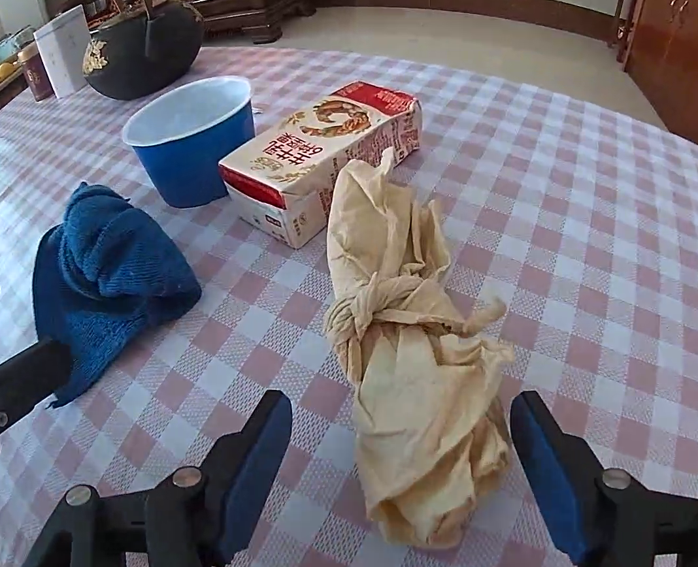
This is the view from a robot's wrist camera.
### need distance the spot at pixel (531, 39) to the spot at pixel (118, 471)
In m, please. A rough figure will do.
2.28 m

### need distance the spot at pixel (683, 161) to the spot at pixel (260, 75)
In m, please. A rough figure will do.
0.38 m

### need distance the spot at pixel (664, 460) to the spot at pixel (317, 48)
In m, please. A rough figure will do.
1.91 m

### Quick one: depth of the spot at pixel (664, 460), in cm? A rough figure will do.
11 cm

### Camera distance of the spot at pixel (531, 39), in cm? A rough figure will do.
166 cm

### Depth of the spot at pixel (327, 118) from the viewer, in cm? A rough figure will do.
21 cm

